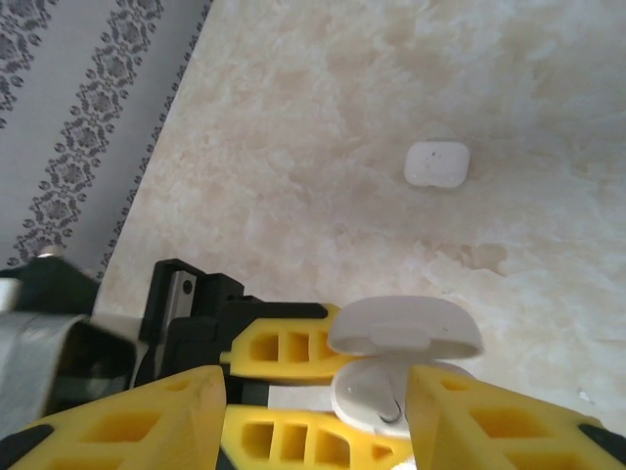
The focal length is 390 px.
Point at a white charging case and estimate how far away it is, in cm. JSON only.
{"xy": [403, 332], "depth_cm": 10.7}
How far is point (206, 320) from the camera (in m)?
0.138
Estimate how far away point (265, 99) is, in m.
0.521
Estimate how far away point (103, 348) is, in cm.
9.9
